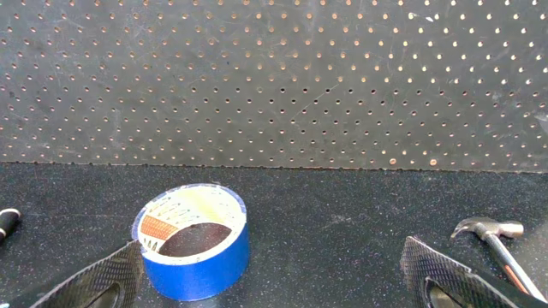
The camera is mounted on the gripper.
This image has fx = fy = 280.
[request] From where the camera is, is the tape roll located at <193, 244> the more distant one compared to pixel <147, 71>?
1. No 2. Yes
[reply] 1
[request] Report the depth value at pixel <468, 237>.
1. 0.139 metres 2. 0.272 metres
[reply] 2
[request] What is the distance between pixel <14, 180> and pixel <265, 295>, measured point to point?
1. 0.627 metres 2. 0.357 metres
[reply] 2
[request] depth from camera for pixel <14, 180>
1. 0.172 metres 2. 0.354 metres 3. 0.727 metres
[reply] 2
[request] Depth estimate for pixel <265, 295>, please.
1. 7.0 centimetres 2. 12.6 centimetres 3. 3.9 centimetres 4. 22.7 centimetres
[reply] 4
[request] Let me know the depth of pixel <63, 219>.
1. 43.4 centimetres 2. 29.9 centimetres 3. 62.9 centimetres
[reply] 2
